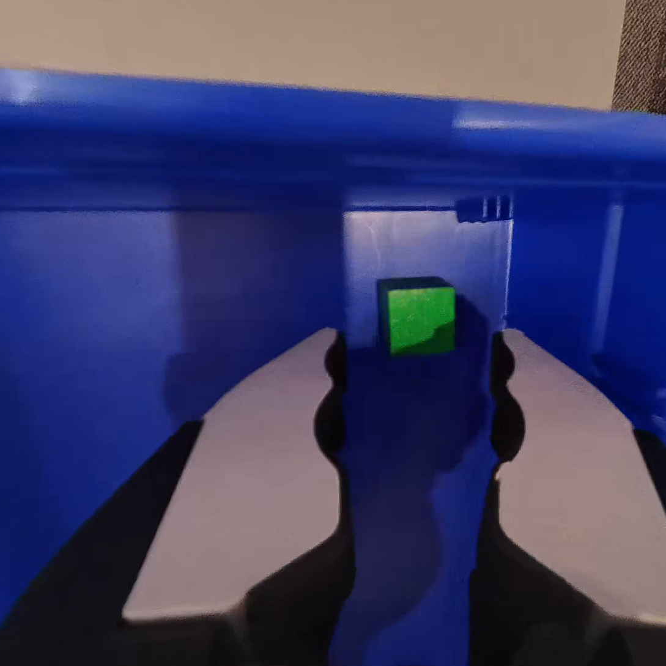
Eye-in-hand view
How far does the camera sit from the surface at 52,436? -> Depth: 172 mm.
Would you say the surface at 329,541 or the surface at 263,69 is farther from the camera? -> The surface at 263,69, by depth.
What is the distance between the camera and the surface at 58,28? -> Roughly 146 mm from the viewpoint.
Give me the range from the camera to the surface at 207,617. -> Somewhere near 62 mm.
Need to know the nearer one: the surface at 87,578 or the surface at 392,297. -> The surface at 87,578 is nearer the lens.
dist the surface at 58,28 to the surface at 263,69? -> Looks like 49 mm.
